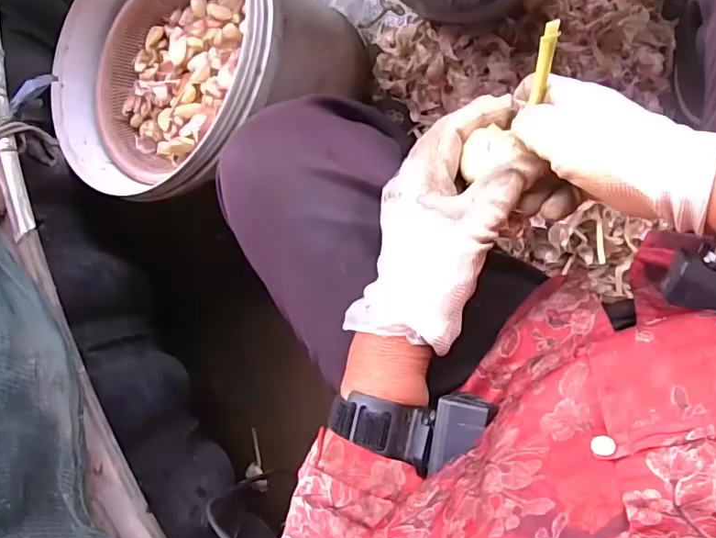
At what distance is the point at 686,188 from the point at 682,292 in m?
0.07

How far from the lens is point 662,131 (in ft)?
0.80

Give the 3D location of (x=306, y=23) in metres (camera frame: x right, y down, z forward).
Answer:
(-0.079, -0.293, 0.639)

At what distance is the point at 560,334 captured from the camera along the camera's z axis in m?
0.33

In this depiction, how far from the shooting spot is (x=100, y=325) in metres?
0.59

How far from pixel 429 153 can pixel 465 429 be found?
15.8cm

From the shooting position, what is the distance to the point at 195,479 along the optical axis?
0.64m

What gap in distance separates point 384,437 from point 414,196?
0.444 ft

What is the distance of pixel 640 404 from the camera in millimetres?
215

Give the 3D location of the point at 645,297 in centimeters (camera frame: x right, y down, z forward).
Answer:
(17.8, 1.5, 31.9)

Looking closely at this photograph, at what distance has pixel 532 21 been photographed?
650 millimetres

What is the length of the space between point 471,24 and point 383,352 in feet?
1.81

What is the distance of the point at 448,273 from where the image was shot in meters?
0.31

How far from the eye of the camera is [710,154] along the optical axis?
0.737ft

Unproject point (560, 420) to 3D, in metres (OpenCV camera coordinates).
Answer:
(0.090, 0.069, 0.237)

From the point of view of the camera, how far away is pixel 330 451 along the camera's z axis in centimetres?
31.8
